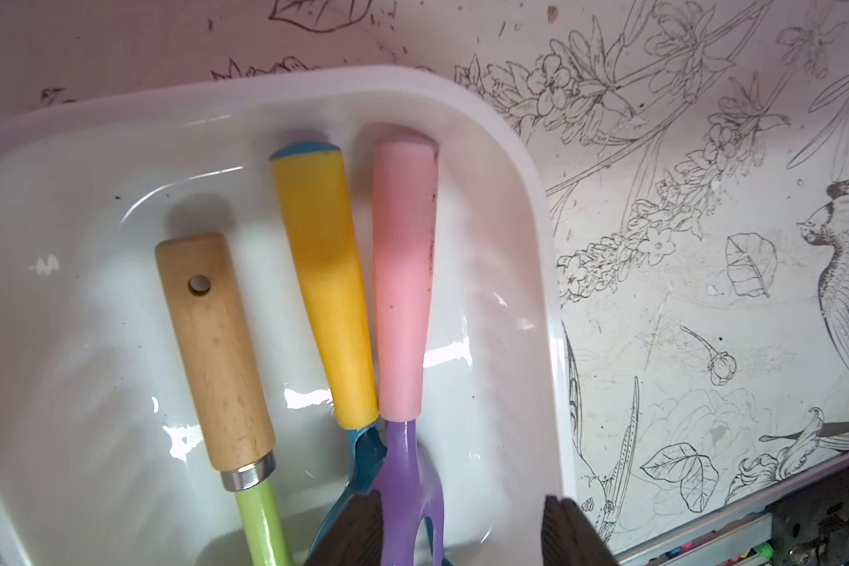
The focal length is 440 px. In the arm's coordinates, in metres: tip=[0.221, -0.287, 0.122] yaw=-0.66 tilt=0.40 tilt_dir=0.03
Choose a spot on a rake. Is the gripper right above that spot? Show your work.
Rake: at (402, 295)
Going straight down, the gripper lands at: (404, 373)
Offset right in the image ~ 0.000 m
Offset up in the image ~ 0.028 m
Image right, in the arm's axes = (cos(yaw), sin(yaw)) = (cos(-0.66), sin(-0.66)) = (0.790, -0.613)
Image up, in the arm's axes = (-sin(yaw), cos(yaw)) = (0.613, 0.790)
Move = offset right * image right + offset up * image up = 0.000 * (0.790, -0.613) + 0.028 * (0.613, 0.790) = (0.017, 0.022) m
Goal = tip + move = (0.221, -0.287) + (0.017, 0.022) = (0.238, -0.265) m
Distance to move = sqrt(0.017**2 + 0.022**2) = 0.028 m
Lined up (within 0.02 m)? 0.028 >= 0.02, so no
